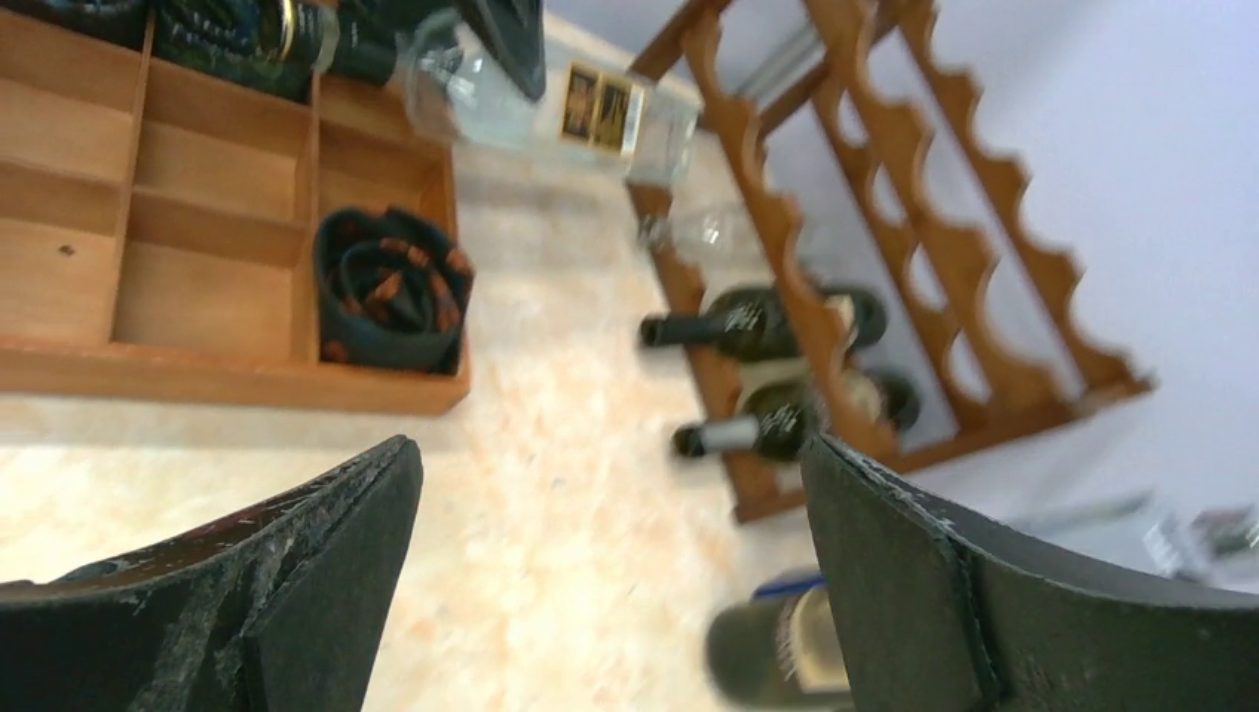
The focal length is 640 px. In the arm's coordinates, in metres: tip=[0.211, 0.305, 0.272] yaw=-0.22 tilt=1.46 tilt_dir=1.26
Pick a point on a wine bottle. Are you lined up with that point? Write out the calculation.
Wine bottle: at (775, 659)
Where the gripper would land if lowered vertically: (295, 615)
Offset right in the image: about 0.273 m
Offset up in the image: about -0.008 m
Image right, in the arm's axes = (cos(yaw), sin(yaw)) = (cos(-0.22), sin(-0.22)) = (0.976, -0.218)
Image up, in the arm's axes = (-sin(yaw), cos(yaw)) = (0.218, 0.976)
Move = offset right * image right + offset up * image up = 0.273 * (0.976, -0.218) + (-0.008) * (0.218, 0.976) = (0.265, -0.067) m
New position = tip + move = (0.211, 0.305) + (0.265, -0.067) = (0.476, 0.238) m
Length of the move = sqrt(0.265^2 + (-0.067)^2) = 0.273 m
Lined up (within 0.02 m)? 0.273 >= 0.02, so no
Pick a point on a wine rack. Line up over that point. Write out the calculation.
Wine rack: at (1025, 407)
Where the gripper would land if lowered vertically: (295, 615)
Offset right in the image: about 0.310 m
Offset up in the image: about 0.115 m
Image right, in the arm's axes = (cos(yaw), sin(yaw)) = (cos(-0.22), sin(-0.22)) = (0.976, -0.218)
Image up, in the arm's axes = (-sin(yaw), cos(yaw)) = (0.218, 0.976)
Move = offset right * image right + offset up * image up = 0.310 * (0.976, -0.218) + 0.115 * (0.218, 0.976) = (0.328, 0.045) m
New position = tip + move = (0.211, 0.305) + (0.328, 0.045) = (0.539, 0.350) m
Length of the move = sqrt(0.328^2 + 0.045^2) = 0.331 m
Lined up already (within 0.02 m)? 0.331 >= 0.02, so no
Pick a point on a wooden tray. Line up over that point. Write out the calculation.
Wooden tray: at (177, 177)
Where the gripper would land if lowered vertically: (295, 615)
Offset right in the image: about -0.125 m
Offset up in the image: about 0.223 m
Image right, in the arm's axes = (cos(yaw), sin(yaw)) = (cos(-0.22), sin(-0.22)) = (0.976, -0.218)
Image up, in the arm's axes = (-sin(yaw), cos(yaw)) = (0.218, 0.976)
Move = offset right * image right + offset up * image up = -0.125 * (0.976, -0.218) + 0.223 * (0.218, 0.976) = (-0.073, 0.245) m
New position = tip + move = (0.211, 0.305) + (-0.073, 0.245) = (0.138, 0.550) m
Length of the move = sqrt((-0.073)^2 + 0.245^2) = 0.256 m
Lined up already (within 0.02 m)? 0.256 >= 0.02, so no
